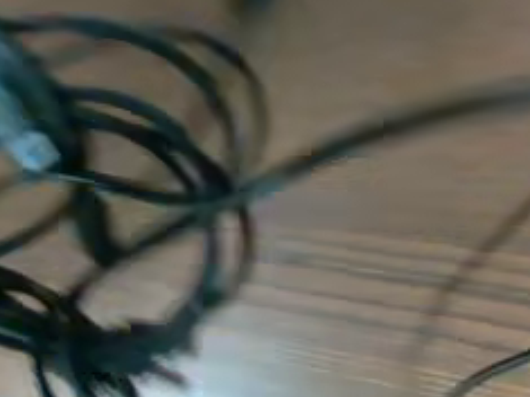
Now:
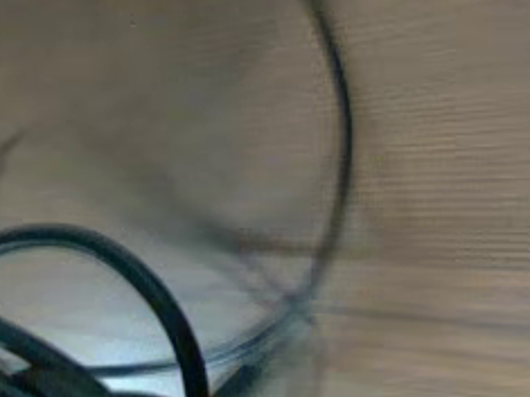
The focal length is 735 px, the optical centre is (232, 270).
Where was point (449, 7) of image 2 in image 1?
[505, 53]
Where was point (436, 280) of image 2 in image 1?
[473, 262]
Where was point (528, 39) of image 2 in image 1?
out of view
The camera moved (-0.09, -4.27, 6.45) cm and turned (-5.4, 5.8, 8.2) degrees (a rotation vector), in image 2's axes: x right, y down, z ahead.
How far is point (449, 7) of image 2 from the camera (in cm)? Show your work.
Same point in image 1: (505, 53)
Lens distortion: small
Without the rotation = (505, 53) rotated by (5.4, -5.8, -8.2) degrees = (393, -49)
Shift in x = 393 - 449 = -56 px
Pixels from centre = 393 - 232 = 161 px
Depth = (focal length * move right - pixels from centre * move ahead) / shift = (735 * (-0.09) - 161 * 6.45) / (-56) = (-66.15 - 1038.45) / (-56) = -1104.6 / (-56) = 19.7 cm
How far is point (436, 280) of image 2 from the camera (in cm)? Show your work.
Same point in image 1: (473, 262)
Lens distortion: small
Without the rotation = (473, 262) rotated by (5.4, -5.8, -8.2) degrees = (386, 165)
Shift in y = 165 - 280 = -115 px
Pixels from centre = 165 - 270 = -105 px
Depth = (focal length * move down - pixels from centre * move ahead) / shift = (735 * (-4.27) - (-105) * 6.45) / (-115) = (-3138.45 - (-677.25)) / (-115) = -2461.2 / (-115) = 21.4 cm
